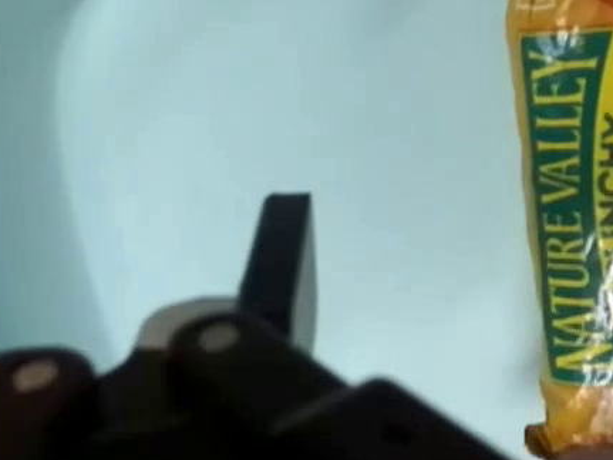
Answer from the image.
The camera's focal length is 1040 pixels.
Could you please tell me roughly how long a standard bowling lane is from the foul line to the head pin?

About 18 metres (60 feet).

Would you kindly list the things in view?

A Nature Valley packet, a dark gripper and a pale blue surface.

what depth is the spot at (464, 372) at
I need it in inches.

9.2 inches

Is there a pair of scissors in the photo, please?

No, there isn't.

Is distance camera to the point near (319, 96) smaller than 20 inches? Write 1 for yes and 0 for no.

1

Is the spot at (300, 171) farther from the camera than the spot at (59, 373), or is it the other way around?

the spot at (300, 171)

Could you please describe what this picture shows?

A dark gripper reaches over a smooth, pale blue surface, with a shiny yellow and green packet partly in view at the right edge.

